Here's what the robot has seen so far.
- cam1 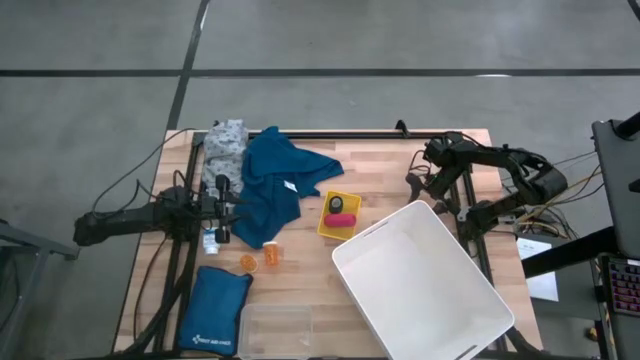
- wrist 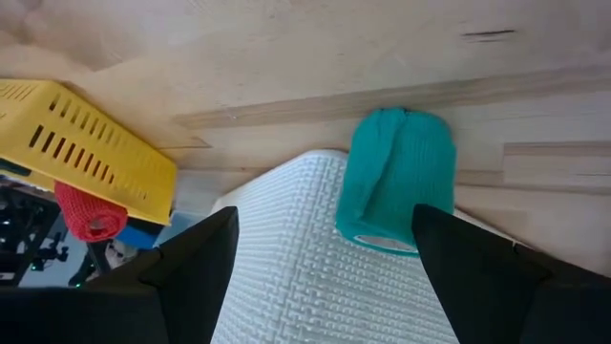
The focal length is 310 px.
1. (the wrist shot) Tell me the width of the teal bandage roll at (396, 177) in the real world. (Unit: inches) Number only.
1.8
